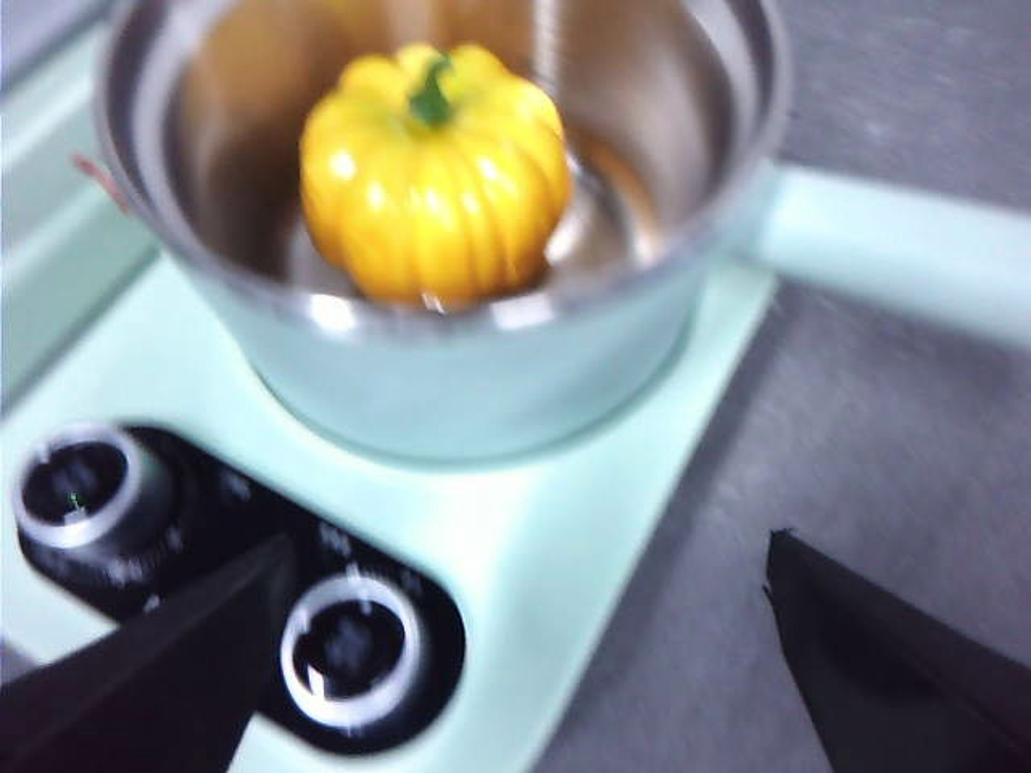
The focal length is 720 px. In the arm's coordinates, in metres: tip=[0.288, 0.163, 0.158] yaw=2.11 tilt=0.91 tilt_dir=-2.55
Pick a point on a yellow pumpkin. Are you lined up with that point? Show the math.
Yellow pumpkin: at (435, 169)
Going straight down, the gripper lands at: (546, 651)
Error right in the image ~ -0.028 m
Error up in the image ~ 0.115 m
Image right, in the arm's axes = (cos(yaw), sin(yaw)) = (cos(2.11), sin(2.11)) = (-0.513, 0.858)
Image up, in the arm's axes = (-sin(yaw), cos(yaw)) = (-0.858, -0.513)
Move = error right * image right + error up * image up = -0.028 * (-0.513, 0.858) + 0.115 * (-0.858, -0.513) = (-0.084, -0.083) m
Target = tip + move = (0.288, 0.163) + (-0.084, -0.083) = (0.204, 0.080) m
Length of the move = sqrt((-0.084)**2 + (-0.083)**2) = 0.118 m
Lined up (within 0.02 m)? 0.118 >= 0.02, so no
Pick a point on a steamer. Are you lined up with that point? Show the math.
Steamer: at (484, 379)
Going straight down, the gripper lands at: (546, 651)
Error right in the image ~ -0.012 m
Error up in the image ~ 0.044 m
Image right, in the arm's axes = (cos(yaw), sin(yaw)) = (cos(2.11), sin(2.11)) = (-0.513, 0.858)
Image up, in the arm's axes = (-sin(yaw), cos(yaw)) = (-0.858, -0.513)
Move = error right * image right + error up * image up = -0.012 * (-0.513, 0.858) + 0.044 * (-0.858, -0.513) = (-0.032, -0.033) m
Target = tip + move = (0.288, 0.163) + (-0.032, -0.033) = (0.256, 0.130) m
Length of the move = sqrt((-0.032)**2 + (-0.033)**2) = 0.046 m
Lined up (within 0.02 m)? 0.046 >= 0.02, so no
